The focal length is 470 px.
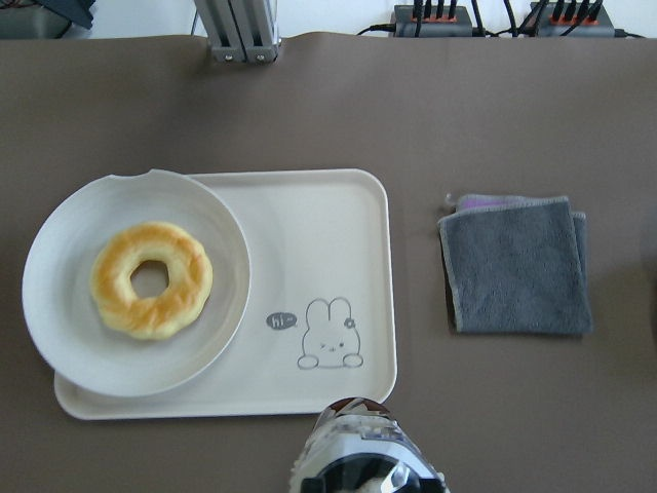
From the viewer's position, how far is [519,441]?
42.1 centimetres

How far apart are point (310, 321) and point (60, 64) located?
380 millimetres

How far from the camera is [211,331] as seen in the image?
0.44 meters

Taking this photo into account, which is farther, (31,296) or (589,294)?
(589,294)

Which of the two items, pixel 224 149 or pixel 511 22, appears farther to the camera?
pixel 511 22

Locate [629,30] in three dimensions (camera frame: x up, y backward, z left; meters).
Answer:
(0.270, -0.594, -0.378)

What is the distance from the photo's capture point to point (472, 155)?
1.554 ft

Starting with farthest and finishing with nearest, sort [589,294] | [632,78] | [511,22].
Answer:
[511,22]
[632,78]
[589,294]

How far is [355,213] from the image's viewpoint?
462 mm

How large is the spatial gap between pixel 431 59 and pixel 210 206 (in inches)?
10.77

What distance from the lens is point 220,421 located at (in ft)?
1.40

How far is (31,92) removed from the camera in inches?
19.50

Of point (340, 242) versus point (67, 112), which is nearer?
point (340, 242)

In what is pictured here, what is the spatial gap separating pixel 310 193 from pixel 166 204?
0.453 feet

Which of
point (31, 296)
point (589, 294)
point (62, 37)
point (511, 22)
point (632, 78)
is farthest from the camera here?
point (62, 37)

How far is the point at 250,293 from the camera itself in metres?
0.45

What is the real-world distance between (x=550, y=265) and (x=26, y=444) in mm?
507

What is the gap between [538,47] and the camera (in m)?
0.49

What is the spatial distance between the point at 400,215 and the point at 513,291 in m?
0.13

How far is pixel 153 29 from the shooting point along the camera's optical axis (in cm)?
62.7

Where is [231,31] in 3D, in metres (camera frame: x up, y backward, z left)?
(0.201, -0.447, 0.093)

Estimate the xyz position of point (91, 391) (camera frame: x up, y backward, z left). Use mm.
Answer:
(-134, -433, 217)

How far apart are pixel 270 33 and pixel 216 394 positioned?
13.45 inches
